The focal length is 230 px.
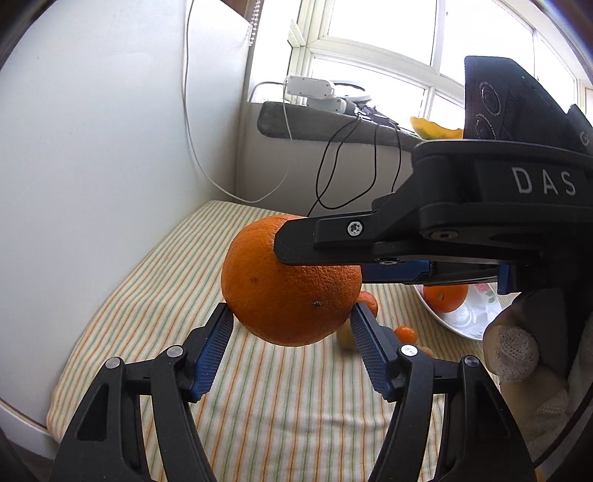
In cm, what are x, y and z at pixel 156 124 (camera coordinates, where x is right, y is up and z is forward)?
(-16.7, 15.0, 21.4)

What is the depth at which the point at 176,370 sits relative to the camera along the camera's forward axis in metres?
0.064

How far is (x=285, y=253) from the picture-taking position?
91 millimetres

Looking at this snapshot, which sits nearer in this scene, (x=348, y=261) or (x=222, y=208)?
(x=348, y=261)

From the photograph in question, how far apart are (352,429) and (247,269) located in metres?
0.153

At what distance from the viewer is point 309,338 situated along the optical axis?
0.103 m

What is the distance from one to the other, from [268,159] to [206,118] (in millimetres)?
194

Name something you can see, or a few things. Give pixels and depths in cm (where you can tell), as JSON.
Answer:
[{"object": "window", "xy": [370, 55]}, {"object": "white panel", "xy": [92, 148]}, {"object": "white dish", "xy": [467, 321], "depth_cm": 23.6}, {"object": "black cables", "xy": [333, 167]}, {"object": "striped cloth", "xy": [148, 296], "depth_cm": 20.9}, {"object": "grey sill", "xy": [333, 125], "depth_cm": 43.1}]

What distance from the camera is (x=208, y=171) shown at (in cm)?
39.0

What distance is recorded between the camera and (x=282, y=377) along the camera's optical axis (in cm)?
16.8

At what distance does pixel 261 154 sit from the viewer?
48.7 cm

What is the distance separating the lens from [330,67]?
0.917m

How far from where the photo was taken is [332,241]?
0.078 metres

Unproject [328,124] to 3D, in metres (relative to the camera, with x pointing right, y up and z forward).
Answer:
(0.077, 0.260, 0.432)

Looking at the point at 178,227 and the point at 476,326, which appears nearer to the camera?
the point at 476,326

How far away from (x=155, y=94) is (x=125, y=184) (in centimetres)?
11.4

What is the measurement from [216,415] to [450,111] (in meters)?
1.519
